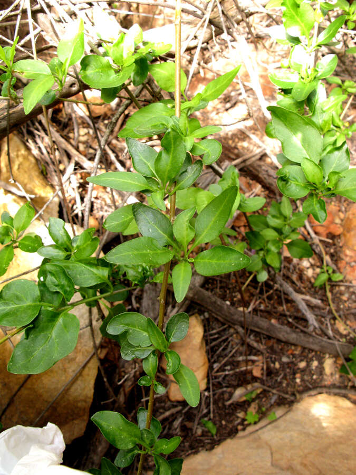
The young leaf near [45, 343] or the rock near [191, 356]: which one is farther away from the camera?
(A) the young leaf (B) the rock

B

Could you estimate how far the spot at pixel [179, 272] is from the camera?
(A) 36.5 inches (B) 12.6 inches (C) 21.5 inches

B

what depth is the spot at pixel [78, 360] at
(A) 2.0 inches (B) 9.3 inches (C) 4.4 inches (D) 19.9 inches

D

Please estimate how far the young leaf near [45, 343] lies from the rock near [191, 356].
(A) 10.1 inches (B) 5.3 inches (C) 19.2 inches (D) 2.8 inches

A

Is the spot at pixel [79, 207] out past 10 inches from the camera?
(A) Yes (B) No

A

